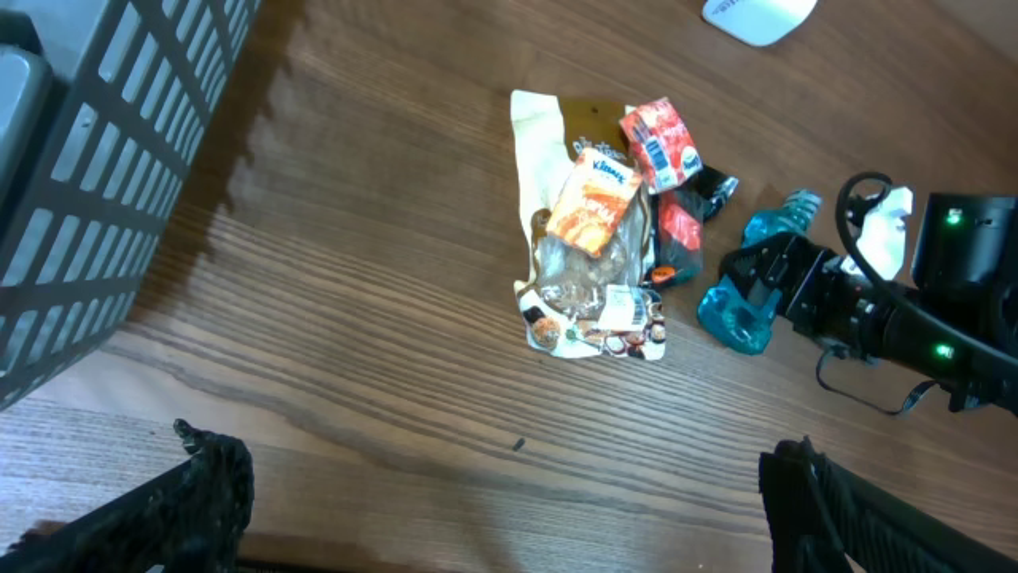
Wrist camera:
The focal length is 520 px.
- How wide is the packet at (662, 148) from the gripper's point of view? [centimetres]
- I'd say 5.0 centimetres.
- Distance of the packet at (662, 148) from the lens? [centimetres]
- Estimated at 43.1 centimetres.
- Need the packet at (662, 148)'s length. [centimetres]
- I make the packet at (662, 148) about 7.4 centimetres.
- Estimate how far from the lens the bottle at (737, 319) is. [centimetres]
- 47.2 centimetres.
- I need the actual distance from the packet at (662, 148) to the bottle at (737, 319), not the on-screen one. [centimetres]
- I'd say 17.1 centimetres.
